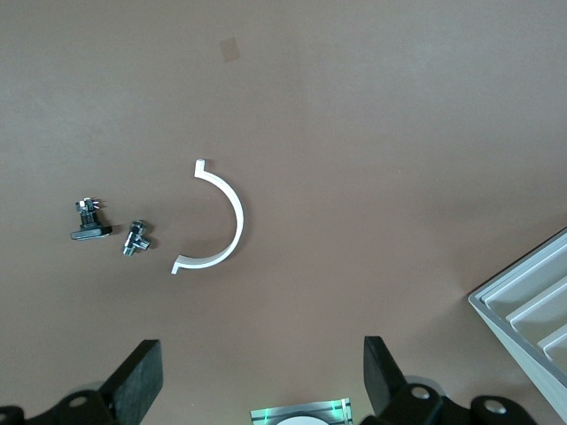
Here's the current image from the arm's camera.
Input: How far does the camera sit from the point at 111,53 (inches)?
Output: 19.5 inches
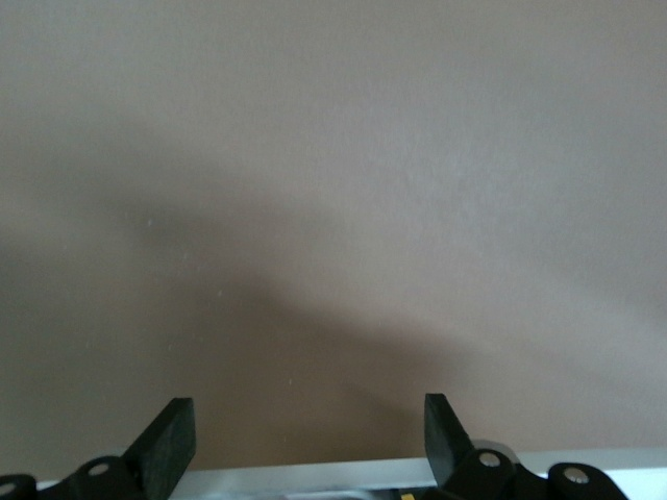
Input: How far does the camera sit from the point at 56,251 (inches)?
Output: 10.3 inches
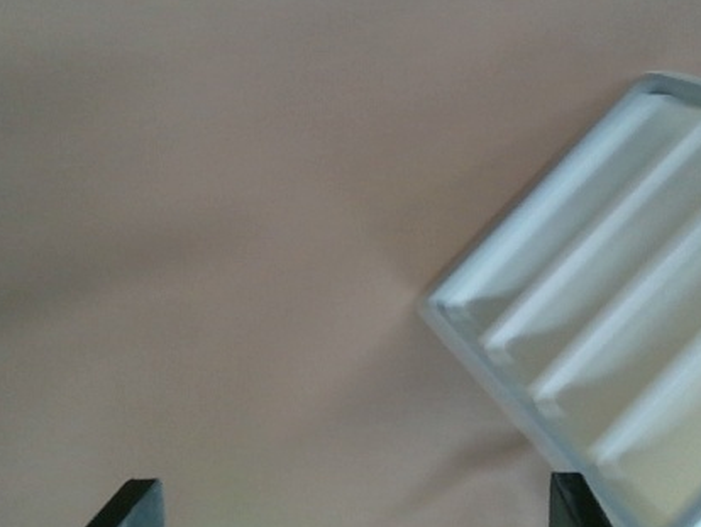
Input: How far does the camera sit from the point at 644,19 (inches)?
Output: 20.4 inches
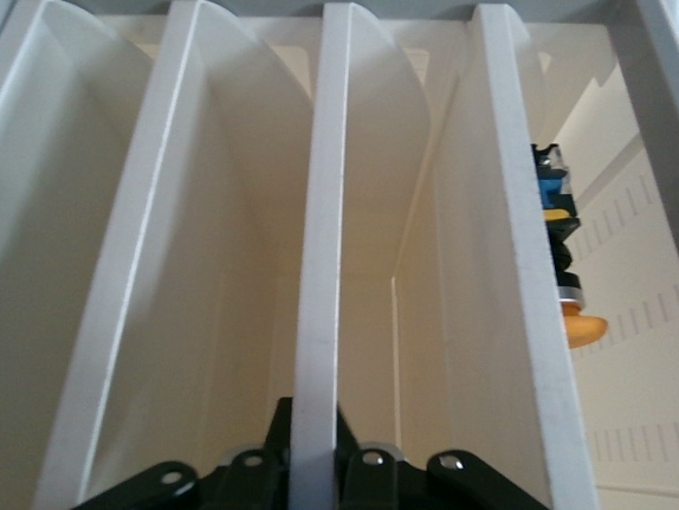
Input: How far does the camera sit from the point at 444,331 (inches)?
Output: 9.3 inches
